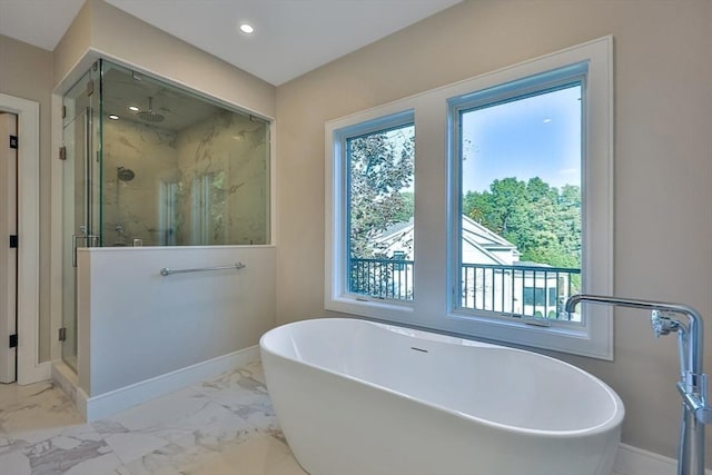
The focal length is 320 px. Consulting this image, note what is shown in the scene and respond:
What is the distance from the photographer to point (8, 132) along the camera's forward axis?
2.41 m

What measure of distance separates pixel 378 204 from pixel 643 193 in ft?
5.18

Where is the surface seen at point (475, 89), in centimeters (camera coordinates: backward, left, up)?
(-196, -72, 90)

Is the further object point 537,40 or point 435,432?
point 537,40

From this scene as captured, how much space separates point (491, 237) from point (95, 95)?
9.14ft

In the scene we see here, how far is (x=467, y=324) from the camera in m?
2.00

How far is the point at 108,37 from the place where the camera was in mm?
2041

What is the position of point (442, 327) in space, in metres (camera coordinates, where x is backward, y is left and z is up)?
(-2.10, -0.56, -0.58)

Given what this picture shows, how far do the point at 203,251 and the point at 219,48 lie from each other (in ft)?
5.24

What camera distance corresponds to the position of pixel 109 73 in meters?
2.18

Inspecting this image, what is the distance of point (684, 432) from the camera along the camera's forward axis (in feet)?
3.65

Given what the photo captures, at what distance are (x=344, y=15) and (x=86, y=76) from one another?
1.85m

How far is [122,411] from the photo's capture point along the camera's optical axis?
6.92ft

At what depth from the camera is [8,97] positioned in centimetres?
234

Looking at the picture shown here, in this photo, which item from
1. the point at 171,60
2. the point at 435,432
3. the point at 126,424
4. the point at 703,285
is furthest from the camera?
the point at 171,60

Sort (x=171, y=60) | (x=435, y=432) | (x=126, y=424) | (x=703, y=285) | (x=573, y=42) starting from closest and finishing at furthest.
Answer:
(x=435, y=432) < (x=703, y=285) < (x=573, y=42) < (x=126, y=424) < (x=171, y=60)

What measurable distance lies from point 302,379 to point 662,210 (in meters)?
1.80

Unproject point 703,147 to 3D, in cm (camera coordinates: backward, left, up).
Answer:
(-137, -148, 38)

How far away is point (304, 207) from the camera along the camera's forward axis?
9.55ft

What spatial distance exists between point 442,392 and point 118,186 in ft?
8.81

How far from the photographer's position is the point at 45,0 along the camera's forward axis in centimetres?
201

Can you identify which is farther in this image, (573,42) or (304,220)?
(304,220)

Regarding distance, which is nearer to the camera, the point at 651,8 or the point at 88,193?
the point at 651,8
